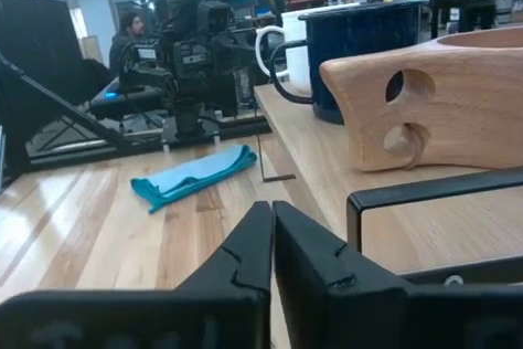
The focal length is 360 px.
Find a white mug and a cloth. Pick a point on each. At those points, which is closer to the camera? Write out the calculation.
White mug: pixel (296, 33), depth ~ 33.4 cm
Cloth: pixel (181, 181), depth ~ 55.9 cm
Depths: 33.4 < 55.9
Closer: white mug
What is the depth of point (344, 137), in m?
0.27
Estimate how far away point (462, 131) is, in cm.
18.8
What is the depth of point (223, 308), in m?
0.04
